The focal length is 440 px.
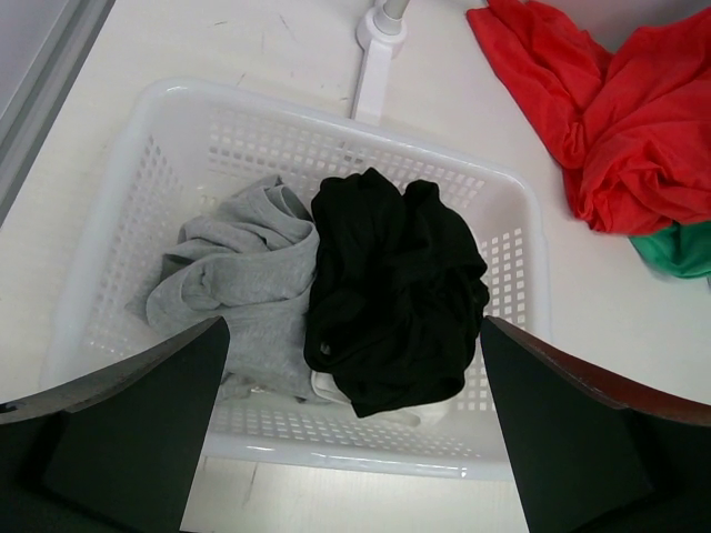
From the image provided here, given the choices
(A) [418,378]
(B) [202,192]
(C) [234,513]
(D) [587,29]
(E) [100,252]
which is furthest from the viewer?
(D) [587,29]

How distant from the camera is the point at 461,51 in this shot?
0.584 m

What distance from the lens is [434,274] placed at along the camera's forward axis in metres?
0.359

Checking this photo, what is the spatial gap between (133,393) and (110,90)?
1.459ft

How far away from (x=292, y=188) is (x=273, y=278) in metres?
0.127

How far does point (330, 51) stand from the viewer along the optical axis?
520 mm

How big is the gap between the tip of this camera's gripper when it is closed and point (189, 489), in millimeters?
69

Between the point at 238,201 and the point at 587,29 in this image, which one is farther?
the point at 587,29

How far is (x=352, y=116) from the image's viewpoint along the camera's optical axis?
0.485m

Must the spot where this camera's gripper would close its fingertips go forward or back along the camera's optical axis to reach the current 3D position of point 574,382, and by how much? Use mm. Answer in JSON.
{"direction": "back", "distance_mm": 62}

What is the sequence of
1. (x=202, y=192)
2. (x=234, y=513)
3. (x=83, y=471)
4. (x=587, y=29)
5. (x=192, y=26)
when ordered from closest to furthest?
(x=83, y=471), (x=234, y=513), (x=202, y=192), (x=192, y=26), (x=587, y=29)

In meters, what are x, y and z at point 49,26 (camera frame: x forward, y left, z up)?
(0.434, 0.311, 0.249)

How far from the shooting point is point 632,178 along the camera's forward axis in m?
0.506

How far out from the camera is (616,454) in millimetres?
72

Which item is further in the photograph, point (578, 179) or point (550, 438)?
point (578, 179)

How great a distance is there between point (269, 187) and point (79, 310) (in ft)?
0.578

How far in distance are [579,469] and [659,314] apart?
0.568 m

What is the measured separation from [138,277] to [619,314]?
522 mm

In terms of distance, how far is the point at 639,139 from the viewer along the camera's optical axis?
1.640 ft

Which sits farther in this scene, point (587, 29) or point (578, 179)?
point (587, 29)

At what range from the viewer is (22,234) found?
0.366 m

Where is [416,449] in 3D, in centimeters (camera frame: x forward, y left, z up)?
(31.8, -4.2, -12.9)

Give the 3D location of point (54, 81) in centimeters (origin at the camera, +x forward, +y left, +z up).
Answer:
(41.9, 29.5, 18.6)

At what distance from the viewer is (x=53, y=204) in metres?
0.380

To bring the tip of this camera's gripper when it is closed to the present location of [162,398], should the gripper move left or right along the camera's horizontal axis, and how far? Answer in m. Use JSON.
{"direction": "left", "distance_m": 0.044}

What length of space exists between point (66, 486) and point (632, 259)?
63.3cm

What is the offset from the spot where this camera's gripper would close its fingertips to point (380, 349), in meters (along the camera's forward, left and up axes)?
(0.172, -0.018, -0.039)
